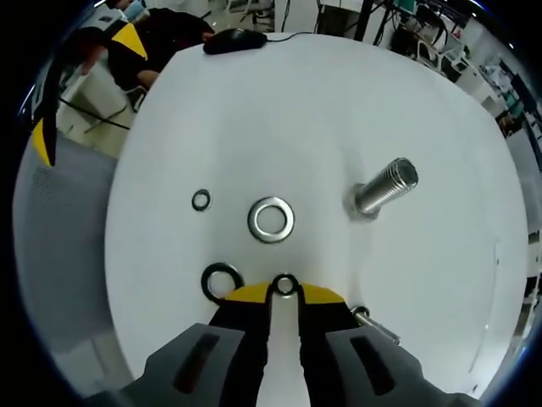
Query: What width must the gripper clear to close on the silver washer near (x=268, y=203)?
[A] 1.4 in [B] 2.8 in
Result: [A]
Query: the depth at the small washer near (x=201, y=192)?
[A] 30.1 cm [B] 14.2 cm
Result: [B]
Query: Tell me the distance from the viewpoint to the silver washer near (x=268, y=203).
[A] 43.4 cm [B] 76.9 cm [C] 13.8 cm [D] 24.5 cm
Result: [C]
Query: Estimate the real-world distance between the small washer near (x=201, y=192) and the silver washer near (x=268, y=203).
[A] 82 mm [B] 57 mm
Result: [B]
